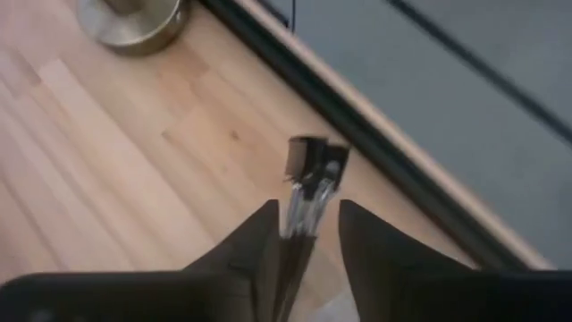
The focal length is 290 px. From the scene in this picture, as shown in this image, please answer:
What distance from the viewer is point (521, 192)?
0.918m

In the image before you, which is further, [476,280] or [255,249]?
[255,249]

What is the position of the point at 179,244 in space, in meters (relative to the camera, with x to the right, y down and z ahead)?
(-0.079, 0.062, 0.218)

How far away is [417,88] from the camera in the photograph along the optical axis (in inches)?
40.18

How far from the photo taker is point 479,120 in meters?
0.994

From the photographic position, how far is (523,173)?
0.938m

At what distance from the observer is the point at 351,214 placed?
9.2cm

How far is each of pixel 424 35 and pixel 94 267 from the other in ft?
4.032

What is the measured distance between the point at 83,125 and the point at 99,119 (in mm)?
14

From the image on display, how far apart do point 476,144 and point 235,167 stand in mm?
1007

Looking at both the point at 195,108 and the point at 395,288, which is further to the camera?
the point at 195,108

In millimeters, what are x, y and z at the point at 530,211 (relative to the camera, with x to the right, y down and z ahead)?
(778, 153, 902)

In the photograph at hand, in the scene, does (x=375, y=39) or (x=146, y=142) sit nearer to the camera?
(x=146, y=142)

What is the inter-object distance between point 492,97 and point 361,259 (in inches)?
47.72

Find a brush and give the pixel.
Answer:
(304, 191)

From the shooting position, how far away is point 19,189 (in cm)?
22.5

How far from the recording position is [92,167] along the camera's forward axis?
0.232 metres

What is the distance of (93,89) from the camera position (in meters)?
0.250
